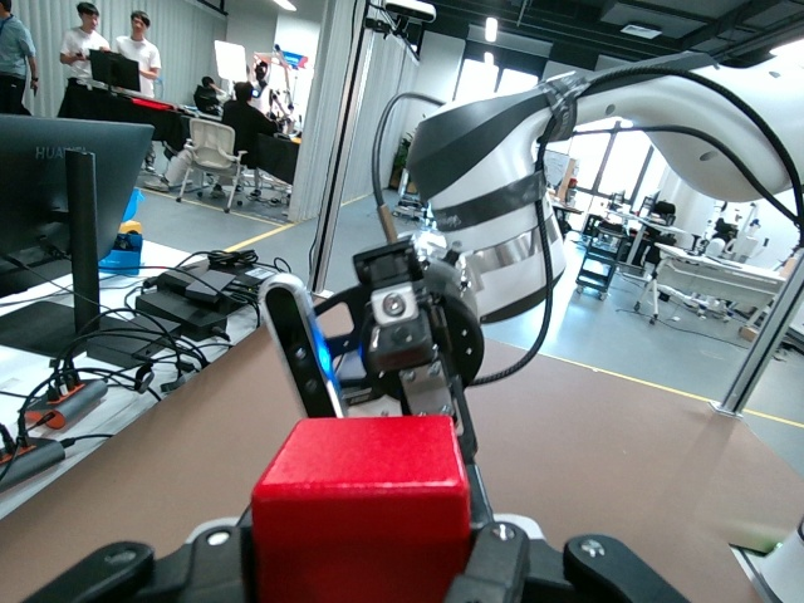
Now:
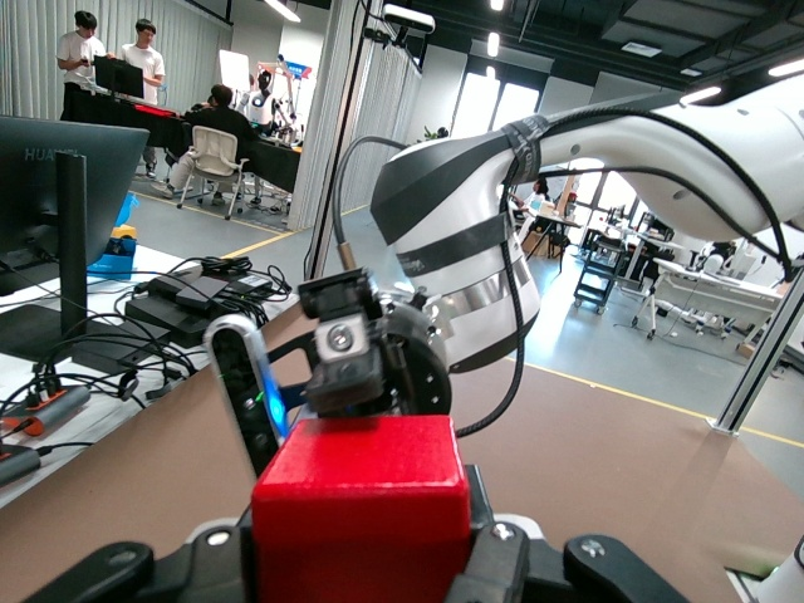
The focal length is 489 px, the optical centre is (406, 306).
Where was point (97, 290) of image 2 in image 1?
[107, 286]
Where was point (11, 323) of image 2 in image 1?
[26, 320]
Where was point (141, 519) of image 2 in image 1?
[164, 507]
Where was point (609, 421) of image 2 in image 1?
[615, 405]
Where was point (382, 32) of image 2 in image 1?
[383, 21]
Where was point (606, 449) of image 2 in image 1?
[611, 432]
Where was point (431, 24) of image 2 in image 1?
[432, 13]
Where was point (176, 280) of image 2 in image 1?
[184, 274]
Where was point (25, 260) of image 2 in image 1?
[37, 257]
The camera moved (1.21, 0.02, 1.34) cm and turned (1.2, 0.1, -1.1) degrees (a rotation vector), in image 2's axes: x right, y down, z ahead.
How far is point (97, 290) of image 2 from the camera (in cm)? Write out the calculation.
In image 1: (107, 286)
Lens distortion: small
Without the rotation = (107, 286) rotated by (-1.2, -0.1, 1.1) degrees = (106, 290)
Disparity in x = 106 − 97 = 9 px, too small to triangulate
Depth ≈ 115.2 cm
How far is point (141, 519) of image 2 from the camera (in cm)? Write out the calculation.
In image 1: (164, 507)
Lens distortion: small
Without the rotation = (164, 507) rotated by (-1.2, -0.1, 1.1) degrees = (157, 515)
Disparity in x = 157 − 141 = 16 px
Pixels from centre = 157 − 406 = -249 px
Depth = (focal length × move right − pixels from centre × move ahead) ÷ disparity = (489 × 1.21 − (-249) × 1.34) ÷ 16 = (591.69 − (-333.66)) ÷ 16 = 925.35 ÷ 16 = 57.8 cm
